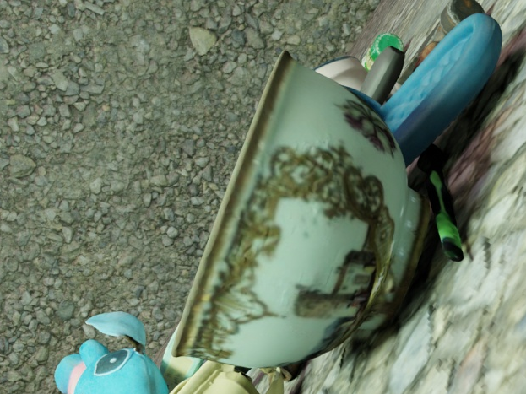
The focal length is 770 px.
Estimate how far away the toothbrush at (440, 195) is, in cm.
41.1
